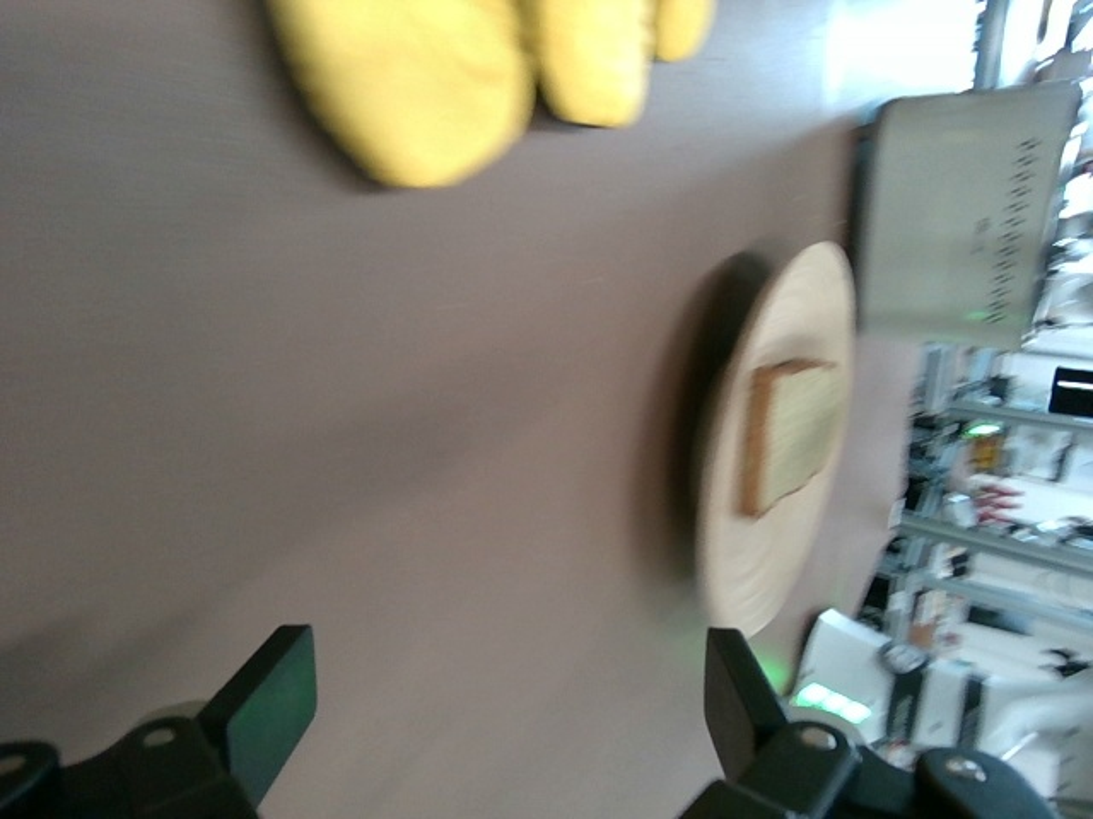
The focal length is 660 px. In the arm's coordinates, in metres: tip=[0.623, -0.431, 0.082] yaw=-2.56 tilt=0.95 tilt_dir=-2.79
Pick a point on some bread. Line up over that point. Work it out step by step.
Bread: at (794, 405)
Where the gripper would land: (312, 573)
Gap right in the image ≈ 0.391 m
Gap up in the image ≈ -0.027 m, after correcting for the viewing angle (in raw pixels, the point is above the landing spot)
Image right, in the arm's axes = (cos(yaw), sin(yaw)) = (cos(-2.56), sin(-2.56)) = (-0.836, -0.549)
Image up, in the arm's axes = (-sin(yaw), cos(yaw)) = (0.549, -0.836)
Move = gap right · image right + gap up · image up = 0.391 · (-0.836, -0.549) + (-0.027) · (0.549, -0.836) = (-0.342, -0.192) m
Goal = tip + move = (0.623, -0.431) + (-0.342, -0.192) = (0.281, -0.623) m
Distance to move = √((-0.342)² + (-0.192)²) = 0.392 m
Lined up before moving (within 0.02 m)? 0.392 ≥ 0.02, so no
